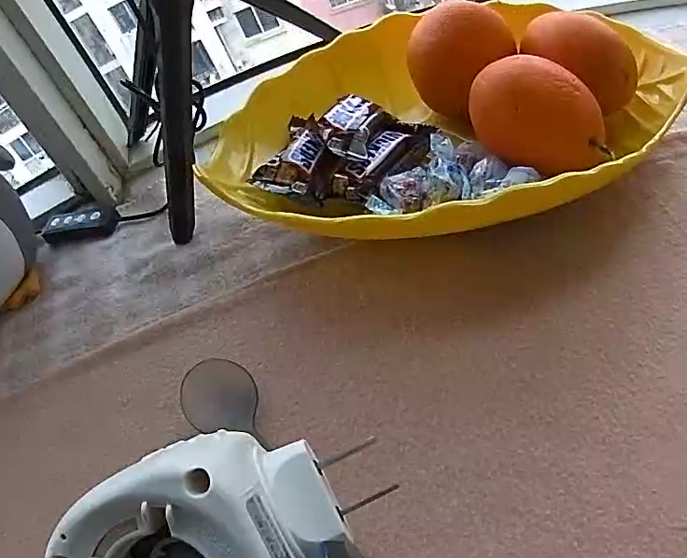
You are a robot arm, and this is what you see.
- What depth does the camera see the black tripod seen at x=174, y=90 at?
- I'd estimate 12.7 inches.
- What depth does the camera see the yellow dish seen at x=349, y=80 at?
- I'd estimate 15.4 inches.
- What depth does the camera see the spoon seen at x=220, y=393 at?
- I'd estimate 10.6 inches.
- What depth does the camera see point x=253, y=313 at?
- I'd estimate 12.0 inches.
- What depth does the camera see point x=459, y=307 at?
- I'd estimate 10.8 inches.
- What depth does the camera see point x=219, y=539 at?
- I'd estimate 3.9 inches.
